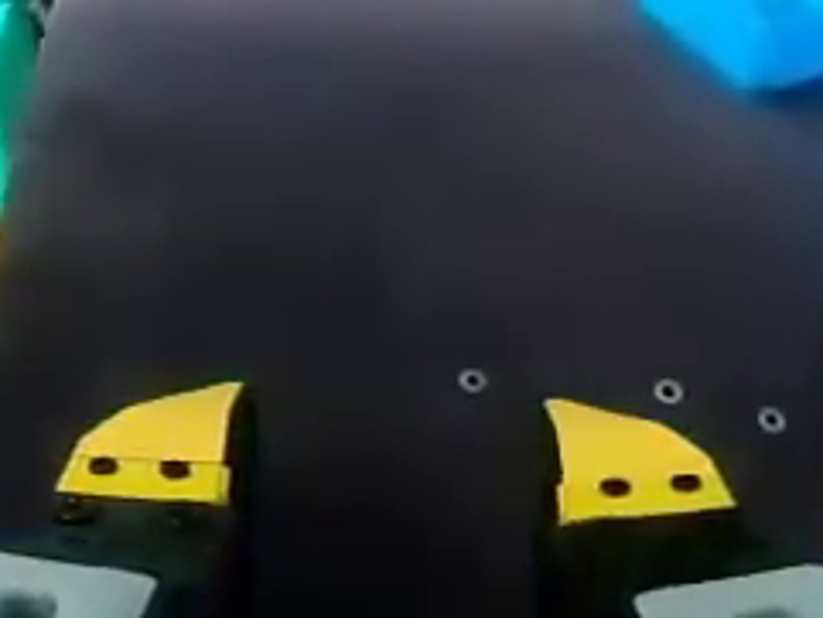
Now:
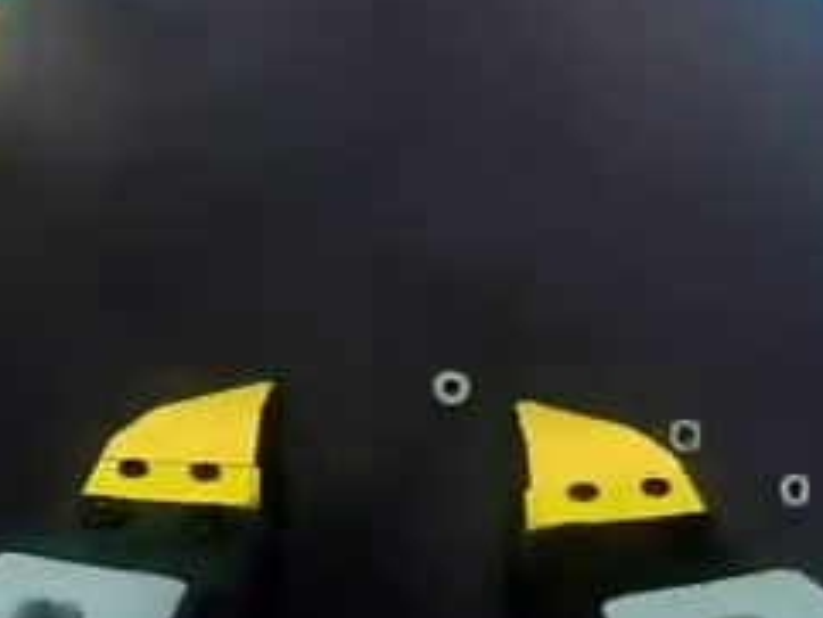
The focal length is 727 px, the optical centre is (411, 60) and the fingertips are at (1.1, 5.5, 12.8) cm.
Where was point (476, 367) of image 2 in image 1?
[485, 365]
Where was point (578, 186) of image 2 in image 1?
[532, 233]
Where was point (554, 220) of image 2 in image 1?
[519, 257]
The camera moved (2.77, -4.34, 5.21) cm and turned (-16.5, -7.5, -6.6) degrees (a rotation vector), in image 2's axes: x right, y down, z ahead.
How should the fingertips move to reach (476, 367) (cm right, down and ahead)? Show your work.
Match in image 1: (485, 365)
Lens distortion: large, but it has little effect on this depth
Without the rotation = (485, 365) rotated by (16.5, 7.5, 6.6) degrees = (552, 154)
Parallax in y = 154 - 367 = -213 px
Pixels from centre = 154 - 60 = 94 px
Depth = (focal length * move down - pixels from centre * move ahead) / parallax = (727 * (-4.34) - 94 * 5.21) / (-213) = (-3155.18 - 489.74) / (-213) = -3644.92 / (-213) = 17.1 cm
Right of the camera ≈ 1.6 cm
Down from the camera ≈ 7.7 cm
From the fingertips = (right, down, depth) - fingertips = (1.6, 7.7, 17.1) - (1.1, 5.5, 12.8) = (0.5, 2.2, 4.3) cm
Would closing now pinch that exact spot? no
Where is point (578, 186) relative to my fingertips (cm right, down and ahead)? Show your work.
Match in image 1: (532, 233)
Lens distortion: small
Without the rotation = (532, 233) rotated by (16.5, 7.5, 6.6) degrees = (619, 41)
Parallax in y = 41 - 186 = -145 px
Pixels from centre = 41 - 60 = -19 px
Depth = (focal length * move down - pixels from centre * move ahead) / parallax = (727 * (-4.34) - (-19) * 5.21) / (-145) = (-3155.18 - (-98.99)) / (-145) = -3056.19 / (-145) = 21.1 cm
Right of the camera ≈ 5.0 cm
Down from the camera ≈ 3.7 cm
From the fingertips = (right, down, depth) - fingertips = (5.0, 3.7, 21.1) - (1.1, 5.5, 12.8) = (3.9, -1.8, 8.3) cm
Would closing now pinch that exact spot? no
